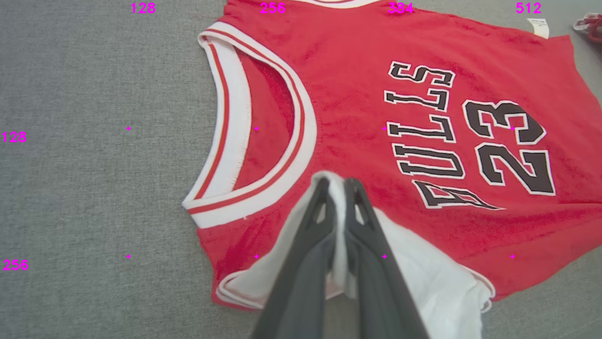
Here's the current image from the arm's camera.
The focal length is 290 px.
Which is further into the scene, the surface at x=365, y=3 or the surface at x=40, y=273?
the surface at x=365, y=3
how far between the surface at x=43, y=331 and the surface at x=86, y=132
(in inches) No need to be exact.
4 inches
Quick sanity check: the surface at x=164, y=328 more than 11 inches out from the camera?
no
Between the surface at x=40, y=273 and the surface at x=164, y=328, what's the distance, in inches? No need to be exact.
3 inches
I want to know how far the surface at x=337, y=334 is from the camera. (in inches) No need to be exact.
7 inches
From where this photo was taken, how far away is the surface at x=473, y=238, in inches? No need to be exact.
8 inches
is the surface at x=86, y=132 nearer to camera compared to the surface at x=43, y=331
no
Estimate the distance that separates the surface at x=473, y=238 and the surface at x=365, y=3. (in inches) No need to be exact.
10 inches
